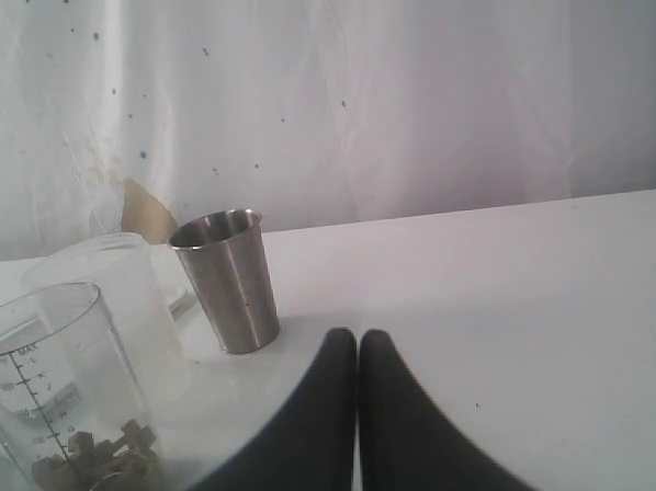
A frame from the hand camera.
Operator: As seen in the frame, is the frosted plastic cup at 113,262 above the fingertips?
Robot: Yes.
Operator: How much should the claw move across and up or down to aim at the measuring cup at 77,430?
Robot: Slide 16 centimetres to the left and 14 centimetres down.
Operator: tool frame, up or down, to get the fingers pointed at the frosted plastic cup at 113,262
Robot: To aim directly at the frosted plastic cup at 113,262, the end effector must shift, in its own frame, down.
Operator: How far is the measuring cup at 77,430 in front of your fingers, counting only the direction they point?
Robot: 16 centimetres.
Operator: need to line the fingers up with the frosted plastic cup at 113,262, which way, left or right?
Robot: The answer is left.
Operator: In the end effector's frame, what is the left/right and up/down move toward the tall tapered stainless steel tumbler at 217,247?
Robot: To line the gripper up with the tall tapered stainless steel tumbler at 217,247 in its own frame, it should move 11 centimetres to the left and 9 centimetres down.
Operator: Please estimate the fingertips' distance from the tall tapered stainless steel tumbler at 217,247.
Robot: 36 centimetres, roughly.
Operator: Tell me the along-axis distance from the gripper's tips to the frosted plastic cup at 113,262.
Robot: That'd be 31 centimetres.
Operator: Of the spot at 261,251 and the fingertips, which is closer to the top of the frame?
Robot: The spot at 261,251 is nearer the top of the frame than the fingertips.
